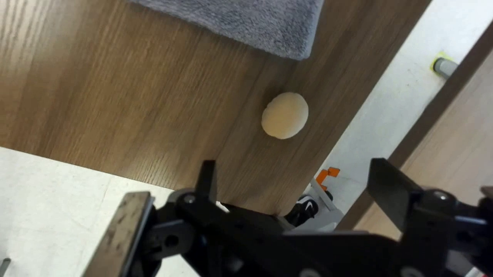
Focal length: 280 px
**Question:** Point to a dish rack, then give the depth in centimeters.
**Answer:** I can't tell, because I don't see any dish rack.

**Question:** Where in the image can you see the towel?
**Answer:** (262, 23)

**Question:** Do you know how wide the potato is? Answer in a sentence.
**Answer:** The potato is approximately 5.7 cm in width.

